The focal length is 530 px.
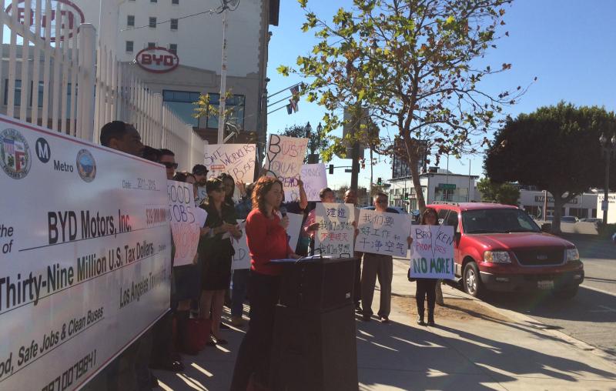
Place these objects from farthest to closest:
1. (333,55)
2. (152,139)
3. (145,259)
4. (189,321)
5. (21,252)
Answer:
(333,55)
(152,139)
(189,321)
(145,259)
(21,252)

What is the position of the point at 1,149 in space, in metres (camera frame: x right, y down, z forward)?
(-1.08, -0.16, 1.87)

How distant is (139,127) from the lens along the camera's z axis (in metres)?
6.69

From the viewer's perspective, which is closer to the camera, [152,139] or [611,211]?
[152,139]

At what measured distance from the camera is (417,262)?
7.83 metres

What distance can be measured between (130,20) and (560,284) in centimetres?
4469

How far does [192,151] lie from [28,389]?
1043 cm

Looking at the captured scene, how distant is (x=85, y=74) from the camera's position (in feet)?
15.3

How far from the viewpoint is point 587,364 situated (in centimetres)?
611

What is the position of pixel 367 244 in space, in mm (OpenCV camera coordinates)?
(875, 717, 7789)

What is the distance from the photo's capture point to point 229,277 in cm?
587

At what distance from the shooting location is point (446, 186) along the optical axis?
2208 inches

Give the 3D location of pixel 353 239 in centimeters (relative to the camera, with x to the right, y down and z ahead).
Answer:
(66, 64, 763)

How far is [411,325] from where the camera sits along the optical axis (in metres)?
7.61

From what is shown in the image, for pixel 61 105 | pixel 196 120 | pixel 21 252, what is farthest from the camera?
pixel 196 120

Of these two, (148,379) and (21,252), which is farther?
(148,379)

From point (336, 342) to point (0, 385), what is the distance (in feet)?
8.42

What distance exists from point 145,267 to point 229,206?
7.92ft

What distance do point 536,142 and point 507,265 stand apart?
34030 mm

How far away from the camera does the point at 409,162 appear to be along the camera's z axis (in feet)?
31.5

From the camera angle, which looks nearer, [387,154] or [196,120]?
[387,154]

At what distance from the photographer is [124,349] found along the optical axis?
3199 mm

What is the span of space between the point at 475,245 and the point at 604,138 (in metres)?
30.1
